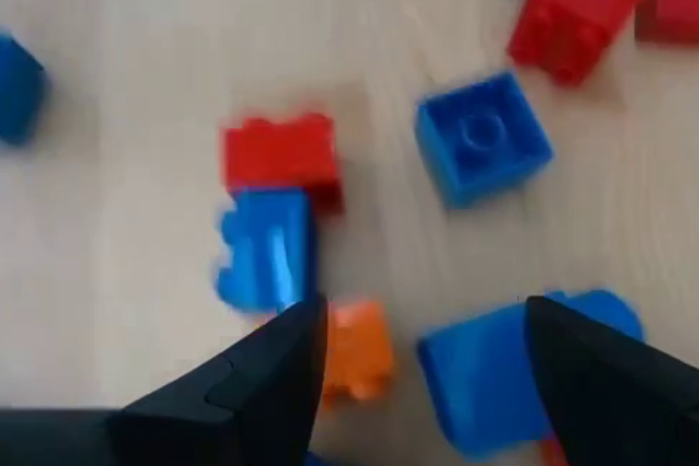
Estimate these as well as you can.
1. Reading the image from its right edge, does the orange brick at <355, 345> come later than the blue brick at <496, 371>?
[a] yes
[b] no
a
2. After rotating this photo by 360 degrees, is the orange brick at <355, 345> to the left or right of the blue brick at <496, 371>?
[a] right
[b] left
b
